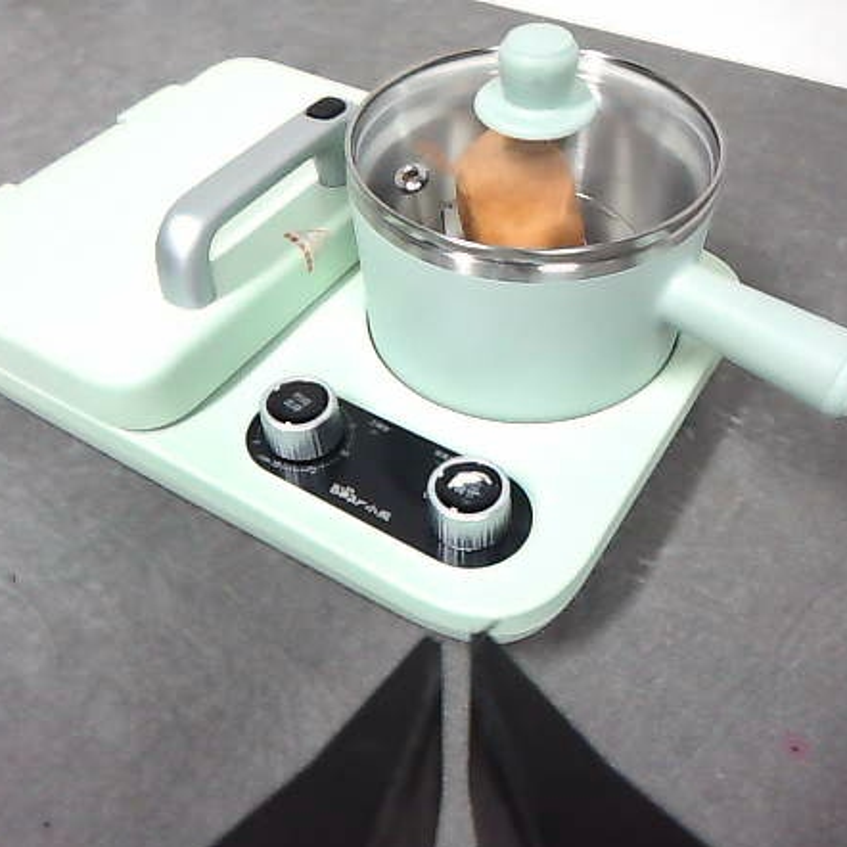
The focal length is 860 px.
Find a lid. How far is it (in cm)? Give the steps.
Pixel: (648, 152)
Opposite edges: (370, 223), (697, 100)
Size in the image = sqrt((697 - 370)**2 + (223 - 100)**2) = 349 px
Physical size ~ 15.2 cm
Distance = focal length * physical size / size in the image = 860 * 15.2 / 349 = 37.5 cm
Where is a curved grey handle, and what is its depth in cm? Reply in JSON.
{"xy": [307, 135], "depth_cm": 40.4}
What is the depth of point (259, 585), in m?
0.394
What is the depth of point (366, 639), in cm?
37.6
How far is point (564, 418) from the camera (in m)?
0.381
